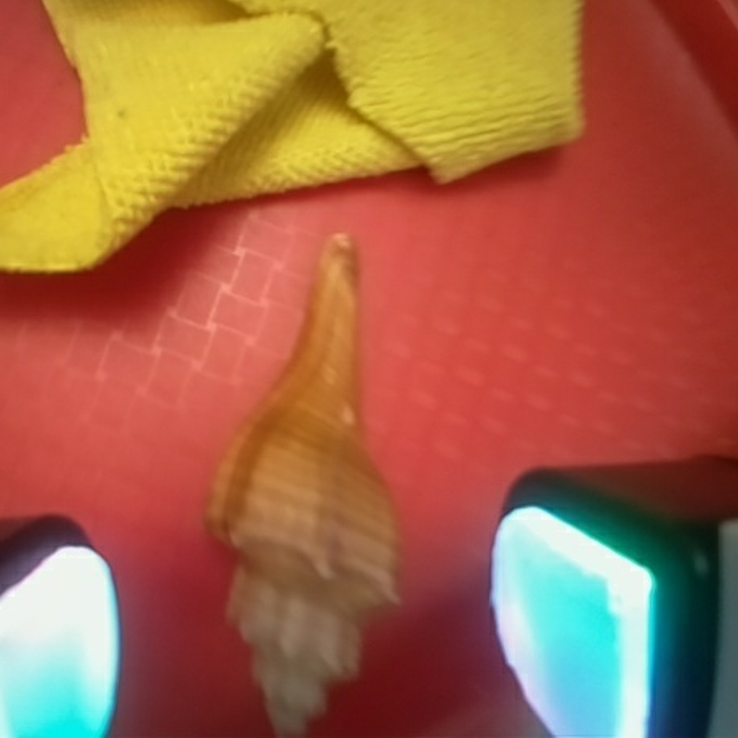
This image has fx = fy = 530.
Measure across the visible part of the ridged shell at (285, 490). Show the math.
Real size ≈ 2.9 cm
Edge pixels: (208, 502), (381, 476)
Size in pixels = sqrt((381 - 208)^2 + (502 - 476)^2) = 175 px
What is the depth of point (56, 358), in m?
0.101
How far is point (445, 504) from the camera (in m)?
0.108
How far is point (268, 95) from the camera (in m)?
0.090
